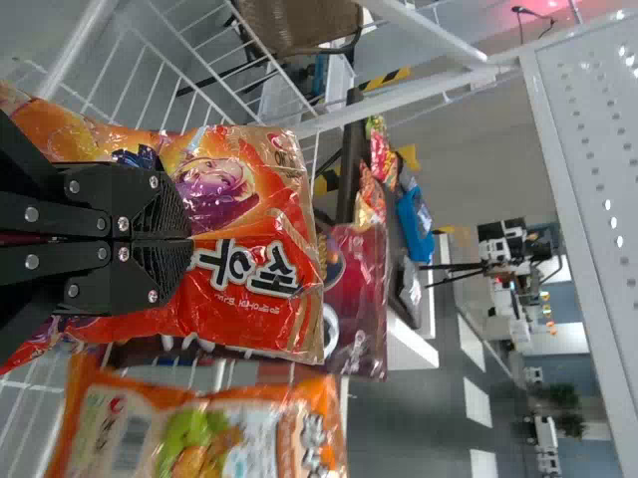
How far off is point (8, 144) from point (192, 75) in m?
1.985

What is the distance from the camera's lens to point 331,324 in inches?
13.70

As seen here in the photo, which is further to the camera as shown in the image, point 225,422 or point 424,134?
point 424,134

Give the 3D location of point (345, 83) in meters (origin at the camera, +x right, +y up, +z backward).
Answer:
(0.125, 0.880, -2.239)

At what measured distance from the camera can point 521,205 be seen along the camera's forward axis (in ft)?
7.058

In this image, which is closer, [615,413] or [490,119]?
[615,413]

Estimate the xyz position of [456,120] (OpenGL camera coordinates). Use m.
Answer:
(0.635, 0.557, -1.876)

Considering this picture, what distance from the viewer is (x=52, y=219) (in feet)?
0.322

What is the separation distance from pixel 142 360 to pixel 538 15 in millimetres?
2119

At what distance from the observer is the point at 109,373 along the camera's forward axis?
282 millimetres

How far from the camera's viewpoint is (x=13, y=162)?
0.092m

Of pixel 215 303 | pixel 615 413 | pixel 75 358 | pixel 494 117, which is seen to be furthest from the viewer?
pixel 494 117

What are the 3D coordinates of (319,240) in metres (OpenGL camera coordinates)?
(-0.004, -0.004, -0.375)

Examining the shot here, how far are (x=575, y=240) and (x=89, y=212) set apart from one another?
31.8 cm

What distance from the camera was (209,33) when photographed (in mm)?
2028

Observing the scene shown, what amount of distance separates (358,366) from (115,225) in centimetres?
27.4

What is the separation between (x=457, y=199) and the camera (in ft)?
7.242

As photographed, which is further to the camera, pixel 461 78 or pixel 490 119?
pixel 490 119

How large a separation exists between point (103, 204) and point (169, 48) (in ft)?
6.411

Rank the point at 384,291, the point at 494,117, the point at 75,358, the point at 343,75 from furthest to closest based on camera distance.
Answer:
the point at 343,75 > the point at 494,117 > the point at 384,291 > the point at 75,358

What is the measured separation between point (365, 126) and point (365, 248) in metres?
1.191

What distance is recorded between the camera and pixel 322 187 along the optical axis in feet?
6.783

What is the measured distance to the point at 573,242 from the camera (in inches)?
11.66
